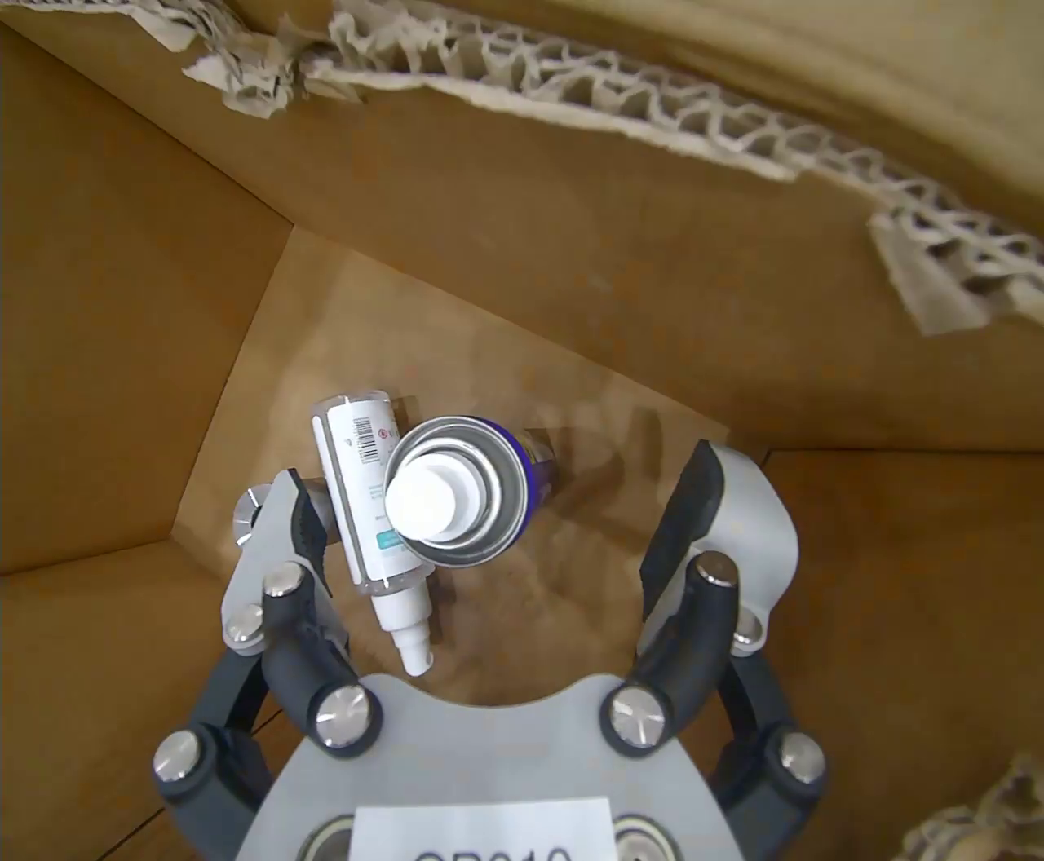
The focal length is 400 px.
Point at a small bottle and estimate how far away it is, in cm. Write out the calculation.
Pixel: (365, 499)
Edges: (346, 395), (418, 673)
Span in the image = sqrt((418 - 346)**2 + (673 - 395)**2) = 287 px
True span ~ 14.0 cm
Depth = focal length * true span / span in the image = 400 * 14.0 / 287 = 19.5 cm
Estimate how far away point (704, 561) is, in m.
0.074
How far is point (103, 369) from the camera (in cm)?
18.3
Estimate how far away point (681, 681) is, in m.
0.063
